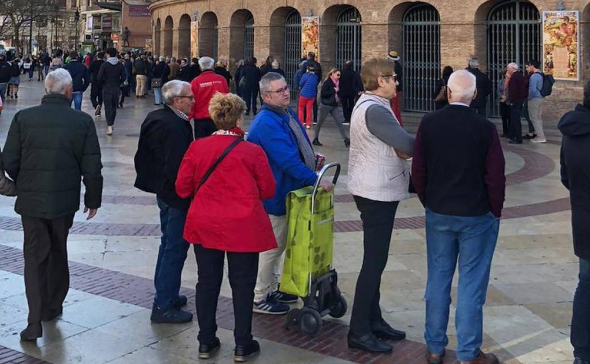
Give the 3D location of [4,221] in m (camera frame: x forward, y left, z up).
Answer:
(9.89, 3.78, -0.51)

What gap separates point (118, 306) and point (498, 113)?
1797cm

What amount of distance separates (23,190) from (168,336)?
1554 millimetres

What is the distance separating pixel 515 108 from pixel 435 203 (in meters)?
13.9

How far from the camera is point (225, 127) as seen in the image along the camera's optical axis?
527 centimetres

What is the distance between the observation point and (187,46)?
37316 mm

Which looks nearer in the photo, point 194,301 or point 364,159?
point 364,159

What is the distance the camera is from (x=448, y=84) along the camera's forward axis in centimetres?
498

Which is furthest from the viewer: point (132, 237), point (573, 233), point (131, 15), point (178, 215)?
point (131, 15)

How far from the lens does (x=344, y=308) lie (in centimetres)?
615

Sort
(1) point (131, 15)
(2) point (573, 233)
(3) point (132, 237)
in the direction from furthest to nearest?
(1) point (131, 15) > (3) point (132, 237) > (2) point (573, 233)

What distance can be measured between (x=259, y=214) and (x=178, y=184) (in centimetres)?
62

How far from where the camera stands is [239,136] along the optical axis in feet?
17.2

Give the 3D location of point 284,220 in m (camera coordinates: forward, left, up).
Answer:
(6.08, 0.08, -0.31)

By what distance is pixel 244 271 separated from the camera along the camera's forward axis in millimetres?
5274

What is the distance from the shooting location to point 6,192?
19.2 feet

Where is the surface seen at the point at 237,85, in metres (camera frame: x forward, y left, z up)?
(24.77, 1.87, 3.17)

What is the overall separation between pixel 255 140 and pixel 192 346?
161 cm

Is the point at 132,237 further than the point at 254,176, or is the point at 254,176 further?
the point at 132,237

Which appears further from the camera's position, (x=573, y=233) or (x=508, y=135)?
(x=508, y=135)

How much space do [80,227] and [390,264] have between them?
4.08m

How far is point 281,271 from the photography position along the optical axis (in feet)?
23.0

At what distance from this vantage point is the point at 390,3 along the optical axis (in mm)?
24637
